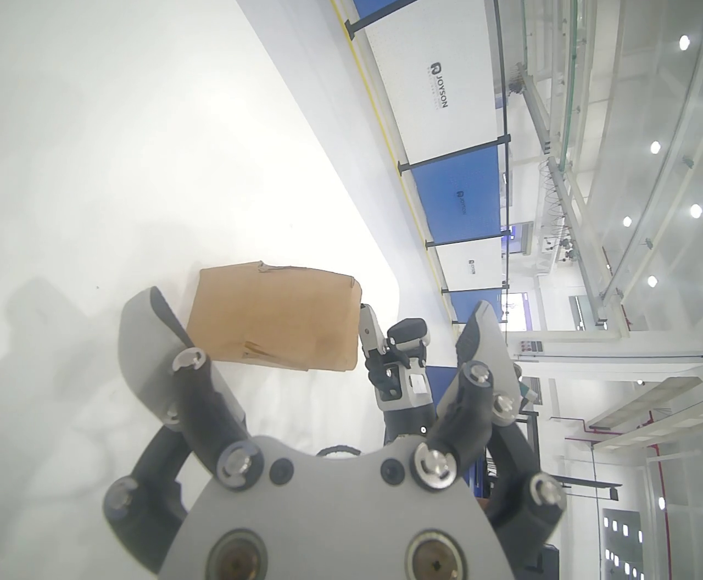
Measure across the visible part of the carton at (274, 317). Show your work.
True size ≈ 7.6 cm
Opposite edges: (269, 366), (280, 266)
Size in pixels = √((280 − 269)² + (366 − 266)²) = 101 px
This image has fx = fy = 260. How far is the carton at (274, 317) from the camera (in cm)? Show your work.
Depth = focal length × true size / size in pixels = 260 × 7.6 / 101 = 19.6 cm
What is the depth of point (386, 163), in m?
2.812
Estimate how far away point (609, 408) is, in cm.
524.7
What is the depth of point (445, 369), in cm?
71.1
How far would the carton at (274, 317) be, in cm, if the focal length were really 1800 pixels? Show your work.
Depth = focal length × true size / size in pixels = 1800 × 7.6 / 101 = 135.4 cm
